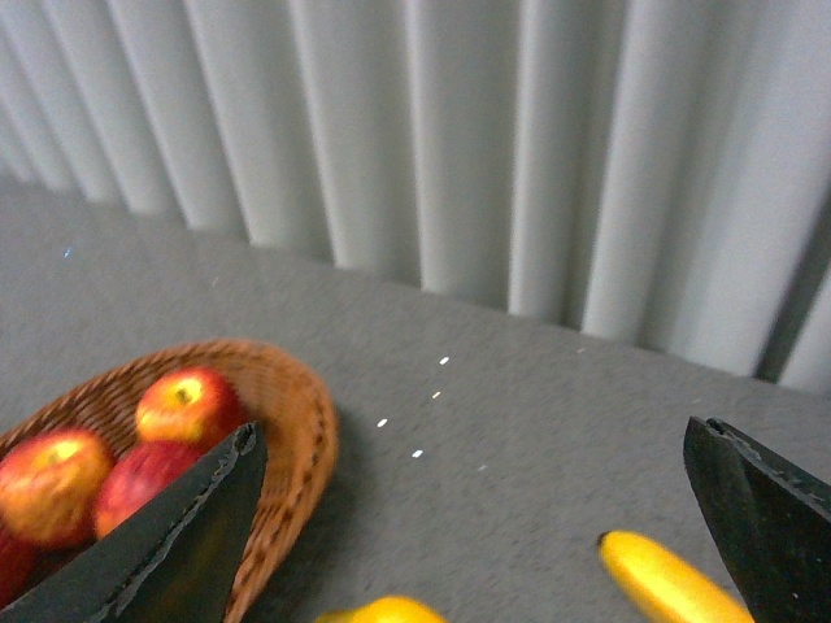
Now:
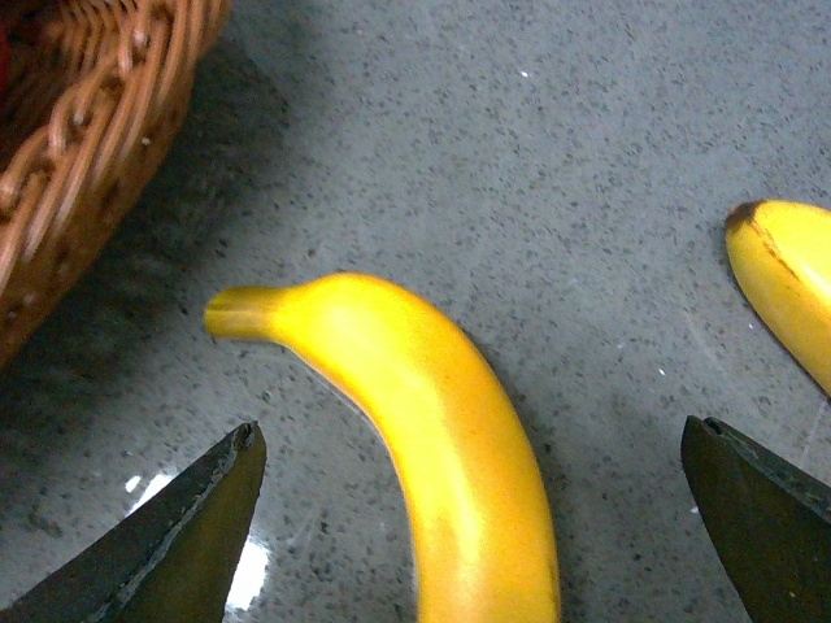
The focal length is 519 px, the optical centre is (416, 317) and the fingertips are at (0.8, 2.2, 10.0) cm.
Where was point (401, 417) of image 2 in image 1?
out of view
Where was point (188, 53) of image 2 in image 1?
[318, 493]
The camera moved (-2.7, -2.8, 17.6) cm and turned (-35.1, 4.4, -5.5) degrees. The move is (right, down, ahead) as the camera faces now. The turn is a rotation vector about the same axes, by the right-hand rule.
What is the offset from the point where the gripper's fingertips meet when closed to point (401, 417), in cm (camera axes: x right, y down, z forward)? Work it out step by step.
Match in image 1: out of view, so can't triangulate
Depth by eye ≈ 13.0 cm
Right of the camera = (x − centre x) × depth / focal length = (401 − 416) × 13.0 / 519 = -0.4 cm
Down from the camera = (y − centre y) × depth / focal length = (417 − 317) × 13.0 / 519 = 2.5 cm
Offset = (right, down, depth) − fingertips = (-0.4, 2.5, 13.0) − (0.8, 2.2, 10.0) = (-1.2, 0.3, 3.0) cm
Between the fingers? no
